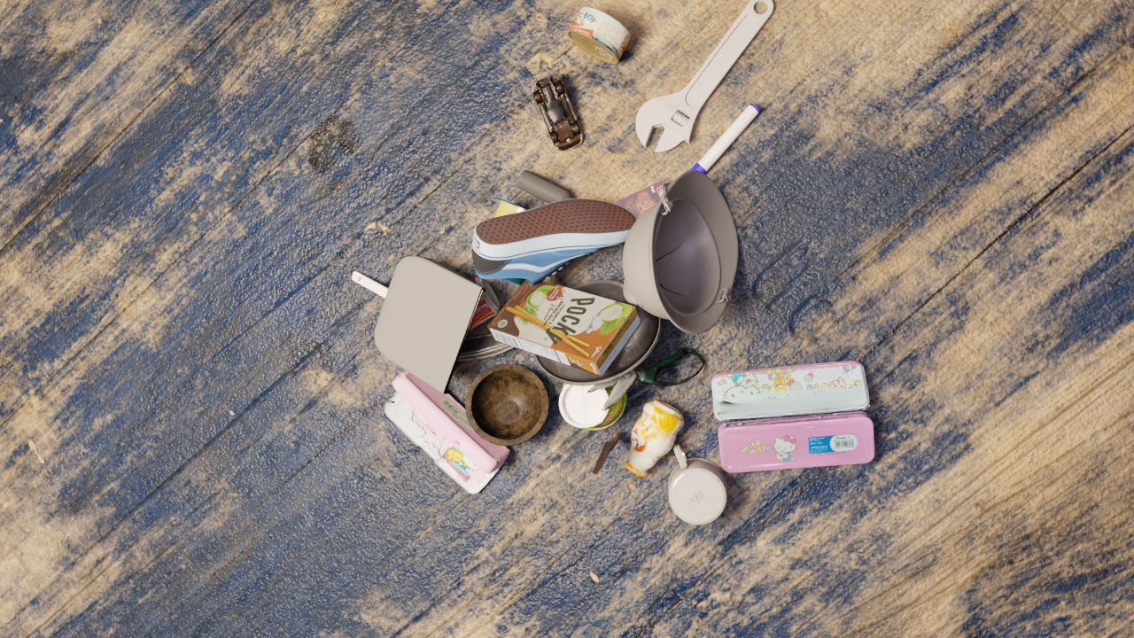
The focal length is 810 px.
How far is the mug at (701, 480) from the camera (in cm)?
115.4
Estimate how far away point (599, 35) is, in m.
1.156
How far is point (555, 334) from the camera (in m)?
1.095
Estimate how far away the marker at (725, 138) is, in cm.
117.8
